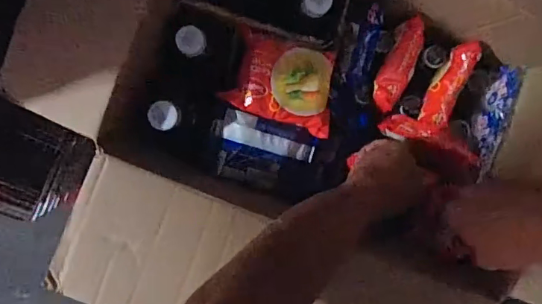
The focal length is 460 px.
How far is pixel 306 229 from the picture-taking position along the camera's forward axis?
38.2 cm

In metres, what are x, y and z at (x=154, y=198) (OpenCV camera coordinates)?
(-0.106, 0.042, 0.420)

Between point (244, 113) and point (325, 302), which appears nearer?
point (325, 302)

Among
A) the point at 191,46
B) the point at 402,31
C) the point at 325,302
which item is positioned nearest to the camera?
the point at 325,302

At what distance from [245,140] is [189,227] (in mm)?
123

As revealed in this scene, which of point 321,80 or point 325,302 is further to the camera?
point 321,80

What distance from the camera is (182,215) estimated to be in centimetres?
42.2

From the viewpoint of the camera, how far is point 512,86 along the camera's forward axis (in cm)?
56.9

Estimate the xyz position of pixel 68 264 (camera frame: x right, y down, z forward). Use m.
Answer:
(-0.181, 0.100, 0.410)

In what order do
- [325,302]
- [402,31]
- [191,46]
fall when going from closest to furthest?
1. [325,302]
2. [191,46]
3. [402,31]

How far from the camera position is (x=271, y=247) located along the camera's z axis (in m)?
0.340

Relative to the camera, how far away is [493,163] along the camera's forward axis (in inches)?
22.47

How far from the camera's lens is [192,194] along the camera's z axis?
0.428 meters

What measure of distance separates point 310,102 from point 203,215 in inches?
7.03

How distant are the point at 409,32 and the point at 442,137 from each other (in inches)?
5.17

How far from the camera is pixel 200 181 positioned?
496 millimetres

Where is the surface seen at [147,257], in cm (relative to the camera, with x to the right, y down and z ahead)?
(-11.0, 9.4, 41.3)

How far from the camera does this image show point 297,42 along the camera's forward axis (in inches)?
20.14

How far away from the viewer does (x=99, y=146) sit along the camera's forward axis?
419 mm

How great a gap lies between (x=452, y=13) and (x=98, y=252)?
46.7 centimetres

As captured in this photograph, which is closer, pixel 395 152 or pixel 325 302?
pixel 325 302

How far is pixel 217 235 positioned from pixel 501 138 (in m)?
0.375

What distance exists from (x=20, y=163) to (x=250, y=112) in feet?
1.954
